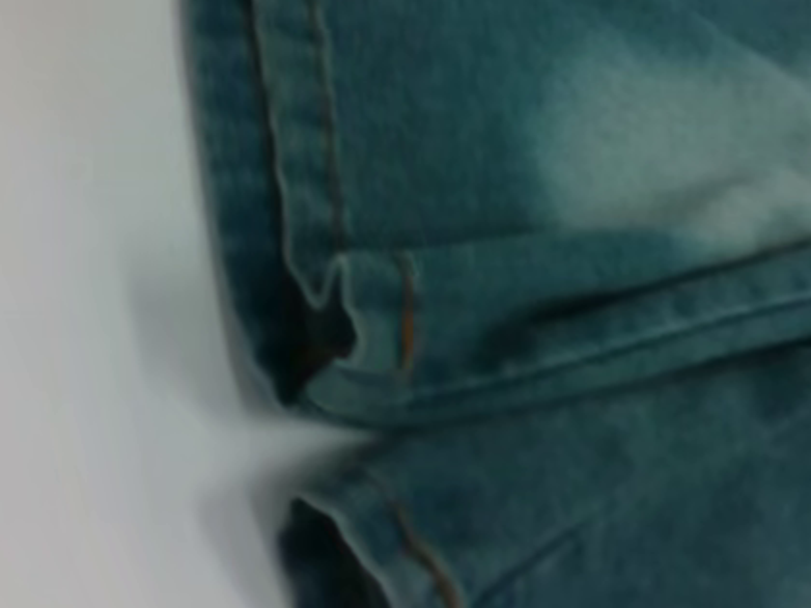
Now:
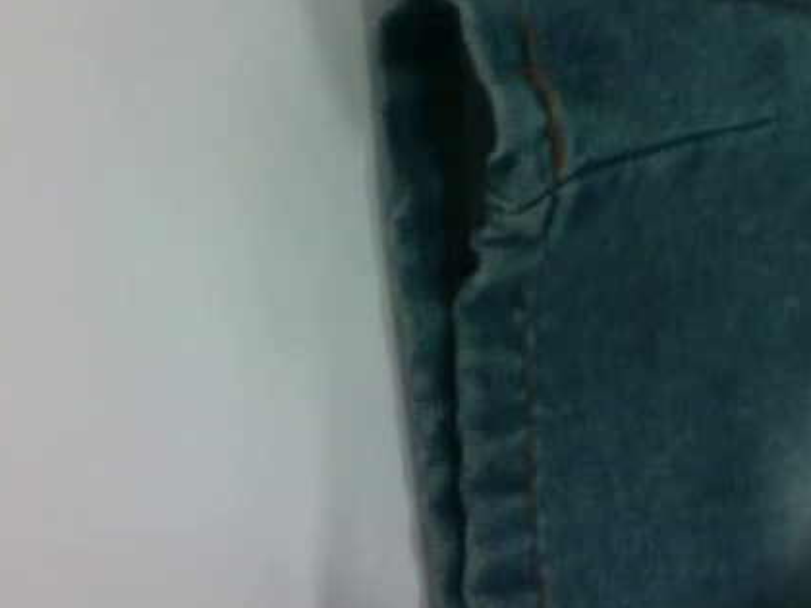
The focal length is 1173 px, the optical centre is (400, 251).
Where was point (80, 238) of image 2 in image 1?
out of view
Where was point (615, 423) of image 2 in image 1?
out of view
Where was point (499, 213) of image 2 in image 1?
out of view
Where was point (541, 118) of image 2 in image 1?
[428, 578]
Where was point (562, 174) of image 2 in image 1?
out of view
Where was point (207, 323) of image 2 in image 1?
out of view
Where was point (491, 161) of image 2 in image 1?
out of view
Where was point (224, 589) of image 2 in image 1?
out of view
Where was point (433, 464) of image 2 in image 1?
out of view
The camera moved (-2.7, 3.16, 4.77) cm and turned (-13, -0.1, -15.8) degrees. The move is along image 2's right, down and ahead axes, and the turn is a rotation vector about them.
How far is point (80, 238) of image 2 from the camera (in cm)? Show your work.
Same point in image 1: out of view, so can't triangulate
Depth ≈ 16.5 cm
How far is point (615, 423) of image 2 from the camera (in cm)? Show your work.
Same point in image 1: out of view, so can't triangulate
Depth ≈ 21.5 cm
